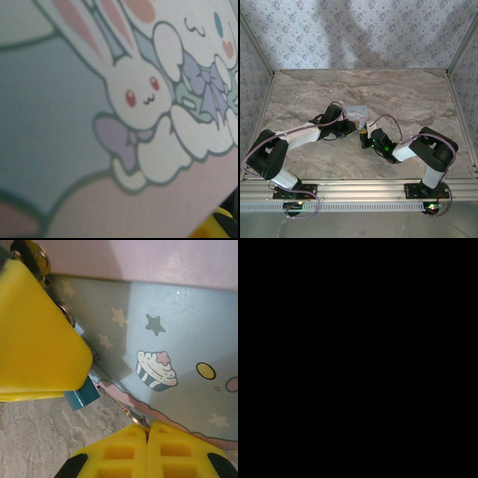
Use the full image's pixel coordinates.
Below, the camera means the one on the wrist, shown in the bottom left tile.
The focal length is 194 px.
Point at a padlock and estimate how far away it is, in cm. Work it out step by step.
Pixel: (82, 396)
Opposite edges: (68, 402), (94, 386)
Size in pixels = sqrt((94 - 68)**2 + (402 - 386)**2) = 31 px
Real size ~ 1.2 cm
Distance = focal length * real size / size in pixels = 194 * 1.2 / 31 = 7.5 cm
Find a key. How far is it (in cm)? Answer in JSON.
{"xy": [133, 413], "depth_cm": 9.1}
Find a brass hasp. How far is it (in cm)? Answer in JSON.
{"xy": [34, 257], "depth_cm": 6.2}
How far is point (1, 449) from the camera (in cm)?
15.6
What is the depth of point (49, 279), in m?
0.068
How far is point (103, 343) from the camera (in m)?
0.075
